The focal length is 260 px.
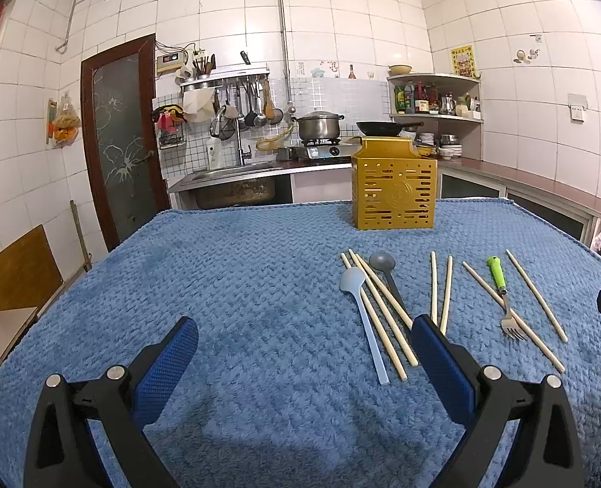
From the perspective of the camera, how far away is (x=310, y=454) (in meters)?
0.126

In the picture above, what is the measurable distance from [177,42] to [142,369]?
6.686 feet

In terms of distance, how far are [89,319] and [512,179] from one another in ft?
4.867

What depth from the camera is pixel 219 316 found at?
265mm

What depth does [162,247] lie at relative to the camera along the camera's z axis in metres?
0.446

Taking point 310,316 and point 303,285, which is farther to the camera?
point 303,285

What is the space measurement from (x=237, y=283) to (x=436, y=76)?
196.2cm

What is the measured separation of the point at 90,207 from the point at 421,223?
7.143 ft

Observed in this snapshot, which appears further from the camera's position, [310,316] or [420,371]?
[310,316]

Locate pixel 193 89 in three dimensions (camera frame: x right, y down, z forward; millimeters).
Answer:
(-693, -998, 1351)

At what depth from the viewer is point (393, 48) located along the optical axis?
5.232 feet

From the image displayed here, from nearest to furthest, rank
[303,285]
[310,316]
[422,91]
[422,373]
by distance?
[422,373] < [310,316] < [303,285] < [422,91]

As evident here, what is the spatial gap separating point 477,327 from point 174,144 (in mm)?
1686

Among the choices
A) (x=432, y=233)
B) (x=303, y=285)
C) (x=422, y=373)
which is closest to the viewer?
(x=422, y=373)

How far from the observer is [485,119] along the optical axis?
54.88 inches

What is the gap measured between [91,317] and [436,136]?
2455mm

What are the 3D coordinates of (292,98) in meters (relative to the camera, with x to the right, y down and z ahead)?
(-0.054, -1.018, 1.607)

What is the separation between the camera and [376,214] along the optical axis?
448 millimetres

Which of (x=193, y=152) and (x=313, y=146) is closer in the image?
(x=313, y=146)

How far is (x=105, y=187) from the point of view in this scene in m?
1.524

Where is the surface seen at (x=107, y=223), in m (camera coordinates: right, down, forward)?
(-1.516, -0.167, 1.619)

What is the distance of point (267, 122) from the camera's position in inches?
62.50

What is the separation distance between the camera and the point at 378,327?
0.750ft
